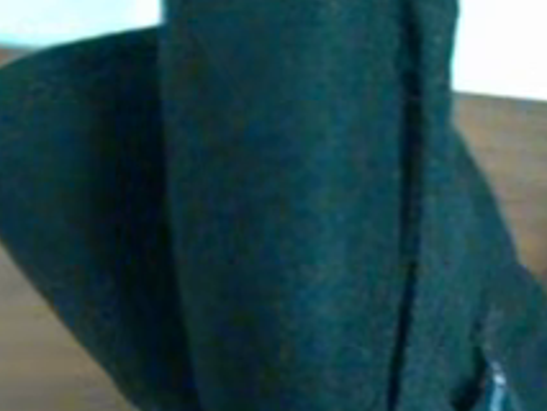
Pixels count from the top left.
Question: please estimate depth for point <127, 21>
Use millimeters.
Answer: roughly 365 millimeters

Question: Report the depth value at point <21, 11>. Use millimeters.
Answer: roughly 356 millimeters

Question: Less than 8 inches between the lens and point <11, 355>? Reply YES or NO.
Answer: NO

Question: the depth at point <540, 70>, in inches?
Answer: roughly 16.7 inches

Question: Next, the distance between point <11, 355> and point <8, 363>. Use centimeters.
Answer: roughly 0.3 centimeters

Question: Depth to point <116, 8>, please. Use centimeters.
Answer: roughly 35.8 centimeters

